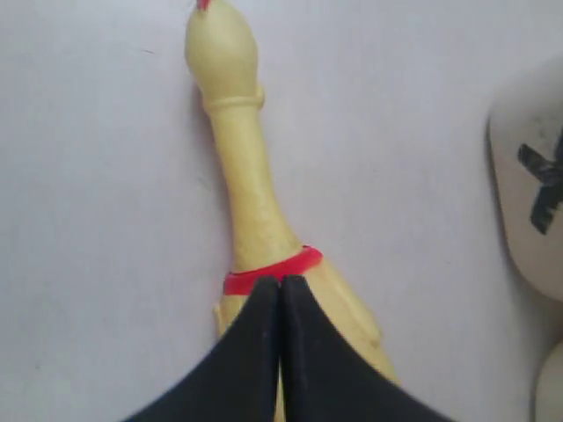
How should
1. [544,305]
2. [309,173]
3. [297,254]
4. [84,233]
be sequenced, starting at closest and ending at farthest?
[297,254] → [84,233] → [309,173] → [544,305]

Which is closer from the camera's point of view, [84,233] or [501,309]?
[84,233]

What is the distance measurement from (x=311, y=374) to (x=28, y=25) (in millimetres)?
262

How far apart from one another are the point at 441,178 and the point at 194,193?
165mm

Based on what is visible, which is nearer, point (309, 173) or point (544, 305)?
point (309, 173)

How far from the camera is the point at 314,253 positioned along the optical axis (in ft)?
0.701

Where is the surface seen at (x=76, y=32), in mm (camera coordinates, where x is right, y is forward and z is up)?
(-117, 253, 93)

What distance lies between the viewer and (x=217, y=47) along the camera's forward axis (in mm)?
212

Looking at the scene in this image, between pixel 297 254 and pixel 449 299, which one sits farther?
pixel 449 299

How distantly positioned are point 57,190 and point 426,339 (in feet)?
0.785

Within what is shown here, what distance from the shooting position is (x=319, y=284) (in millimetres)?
208

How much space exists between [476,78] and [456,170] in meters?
0.070

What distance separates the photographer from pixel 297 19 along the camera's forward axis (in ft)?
0.940

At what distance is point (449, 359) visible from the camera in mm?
281

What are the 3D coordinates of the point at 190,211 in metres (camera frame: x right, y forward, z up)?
(-0.052, 0.253, -0.011)

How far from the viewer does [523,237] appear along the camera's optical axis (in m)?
0.287

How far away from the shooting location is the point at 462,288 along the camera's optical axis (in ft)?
0.950

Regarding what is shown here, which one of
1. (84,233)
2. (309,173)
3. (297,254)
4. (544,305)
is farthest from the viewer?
(544,305)

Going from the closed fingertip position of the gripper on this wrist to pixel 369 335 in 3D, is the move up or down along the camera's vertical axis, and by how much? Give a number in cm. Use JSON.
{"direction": "down", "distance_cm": 3.6}

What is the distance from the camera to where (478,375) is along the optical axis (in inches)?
11.17

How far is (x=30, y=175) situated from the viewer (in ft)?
0.784

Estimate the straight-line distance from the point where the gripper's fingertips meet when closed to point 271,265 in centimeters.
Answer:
8.6

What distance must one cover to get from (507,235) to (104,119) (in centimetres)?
27.2

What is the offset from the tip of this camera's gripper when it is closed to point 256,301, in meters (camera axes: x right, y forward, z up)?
(-0.005, -0.020, 0.007)

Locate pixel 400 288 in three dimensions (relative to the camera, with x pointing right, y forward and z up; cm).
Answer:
(7.8, 28.0, -6.2)

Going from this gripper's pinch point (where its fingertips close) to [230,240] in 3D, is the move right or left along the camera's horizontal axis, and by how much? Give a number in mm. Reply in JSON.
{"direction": "left", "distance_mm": 28}

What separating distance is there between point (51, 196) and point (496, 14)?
12.81 inches
